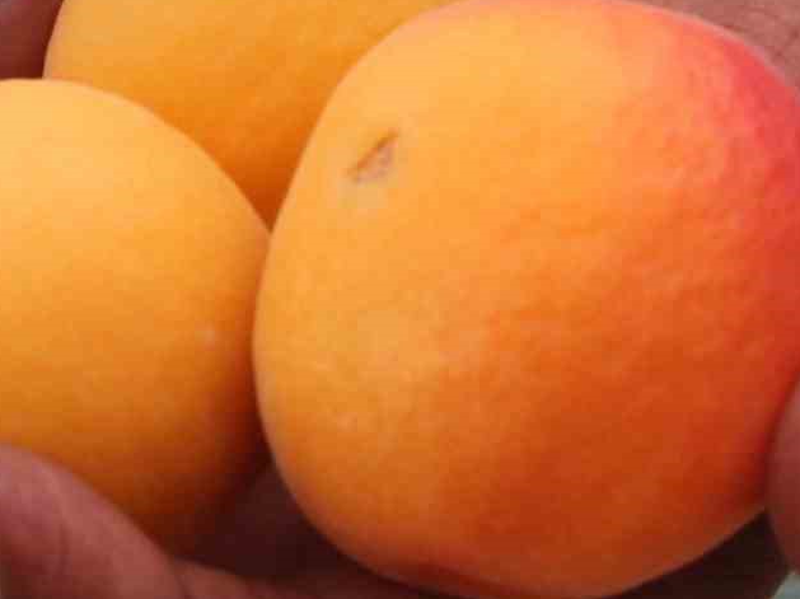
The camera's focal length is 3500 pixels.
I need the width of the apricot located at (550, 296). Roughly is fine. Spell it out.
sixty millimetres
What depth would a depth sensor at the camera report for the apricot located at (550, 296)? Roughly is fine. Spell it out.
three hundred twenty-eight millimetres
